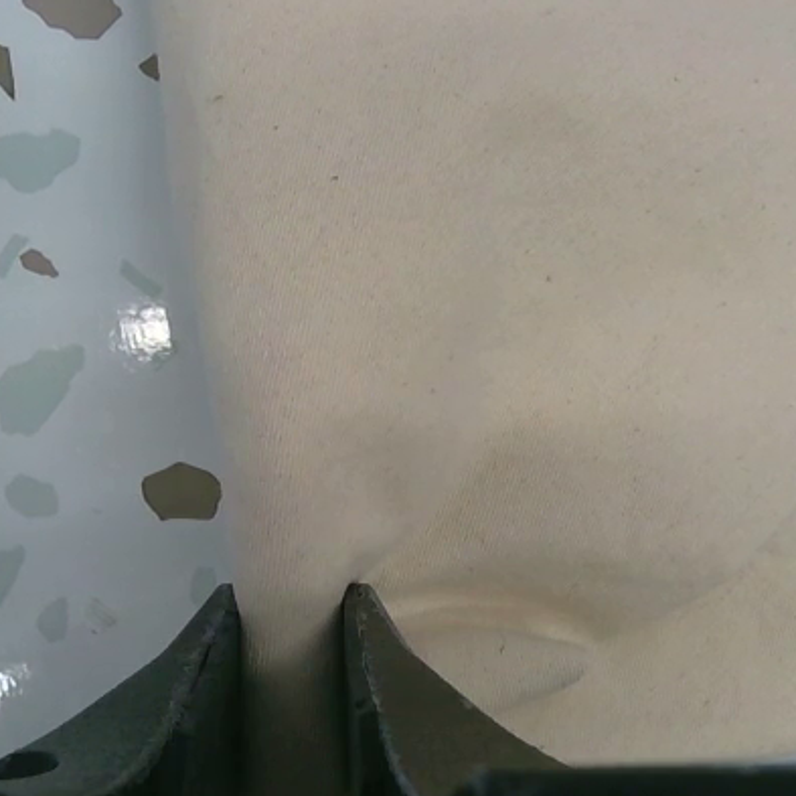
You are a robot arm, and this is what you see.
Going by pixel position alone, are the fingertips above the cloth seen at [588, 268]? no
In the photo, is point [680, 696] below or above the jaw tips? below
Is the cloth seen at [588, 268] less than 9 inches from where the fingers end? yes
